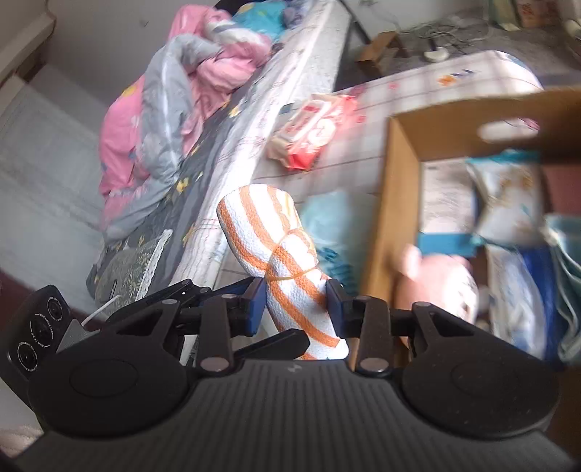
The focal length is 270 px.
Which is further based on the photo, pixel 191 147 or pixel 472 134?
pixel 191 147

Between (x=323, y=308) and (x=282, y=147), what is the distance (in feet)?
1.471

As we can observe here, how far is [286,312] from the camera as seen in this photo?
13.7cm

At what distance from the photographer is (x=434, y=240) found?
0.284 meters

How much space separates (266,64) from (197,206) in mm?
662

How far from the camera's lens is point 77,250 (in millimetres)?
2027

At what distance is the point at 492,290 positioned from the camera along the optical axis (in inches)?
8.06

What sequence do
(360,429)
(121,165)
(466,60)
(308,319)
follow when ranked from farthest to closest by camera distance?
(121,165), (466,60), (308,319), (360,429)

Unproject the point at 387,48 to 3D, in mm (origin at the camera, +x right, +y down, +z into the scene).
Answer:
(483, -911, 1157)

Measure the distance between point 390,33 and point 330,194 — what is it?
4.533ft

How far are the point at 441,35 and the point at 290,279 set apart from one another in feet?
5.612

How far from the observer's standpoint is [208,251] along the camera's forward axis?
0.535 meters

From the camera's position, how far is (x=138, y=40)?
1857 millimetres

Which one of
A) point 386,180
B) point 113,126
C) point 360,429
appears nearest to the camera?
point 360,429

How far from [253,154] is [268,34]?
2.887 ft

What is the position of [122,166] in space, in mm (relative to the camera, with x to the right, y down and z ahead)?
(-886, -282, 1171)

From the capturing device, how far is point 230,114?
0.850 metres

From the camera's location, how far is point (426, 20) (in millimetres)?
1253

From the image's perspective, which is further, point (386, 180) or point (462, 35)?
point (462, 35)

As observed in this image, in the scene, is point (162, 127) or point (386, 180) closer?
point (386, 180)

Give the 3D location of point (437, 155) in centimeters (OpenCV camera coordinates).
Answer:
(18.7, -8.6, 31.5)

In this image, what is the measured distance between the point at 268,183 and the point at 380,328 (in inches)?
21.08

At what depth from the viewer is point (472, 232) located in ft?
0.843
